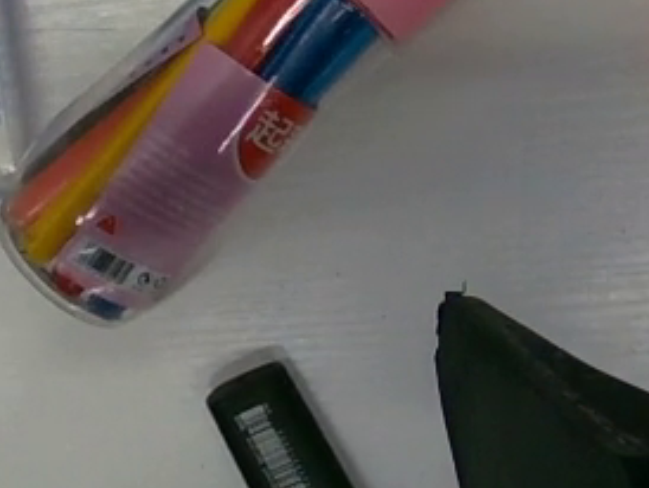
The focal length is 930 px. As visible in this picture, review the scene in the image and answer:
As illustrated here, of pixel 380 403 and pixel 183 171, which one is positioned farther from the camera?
pixel 380 403

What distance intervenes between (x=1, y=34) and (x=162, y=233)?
7.1 cm

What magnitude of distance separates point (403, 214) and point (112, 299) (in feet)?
0.267

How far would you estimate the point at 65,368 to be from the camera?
0.255 meters

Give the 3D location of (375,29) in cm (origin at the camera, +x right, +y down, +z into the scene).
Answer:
(1.0, -4.6, 19.9)

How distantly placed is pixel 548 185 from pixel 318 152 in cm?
5.9

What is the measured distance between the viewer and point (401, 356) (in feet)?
0.844

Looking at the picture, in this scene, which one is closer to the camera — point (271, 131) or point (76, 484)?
point (271, 131)

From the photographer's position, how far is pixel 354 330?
254mm

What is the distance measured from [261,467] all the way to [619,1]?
149 mm

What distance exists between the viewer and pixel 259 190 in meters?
0.241

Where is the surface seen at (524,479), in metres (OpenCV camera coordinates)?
(0.022, 0.027, 0.110)

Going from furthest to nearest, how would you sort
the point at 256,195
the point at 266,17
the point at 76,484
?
the point at 76,484
the point at 256,195
the point at 266,17

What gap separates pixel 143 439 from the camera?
10.32 inches

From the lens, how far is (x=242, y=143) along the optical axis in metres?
0.198

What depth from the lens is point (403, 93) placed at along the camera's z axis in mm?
236

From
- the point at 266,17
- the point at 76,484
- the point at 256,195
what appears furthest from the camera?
the point at 76,484

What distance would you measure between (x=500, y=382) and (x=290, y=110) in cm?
9.7

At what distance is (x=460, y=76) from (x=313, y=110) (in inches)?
1.89

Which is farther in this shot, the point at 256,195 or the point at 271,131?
the point at 256,195

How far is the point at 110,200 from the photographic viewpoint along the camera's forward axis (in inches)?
7.69

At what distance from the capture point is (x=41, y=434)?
0.260m

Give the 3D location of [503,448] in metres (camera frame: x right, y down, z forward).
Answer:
(0.022, 0.025, 0.118)
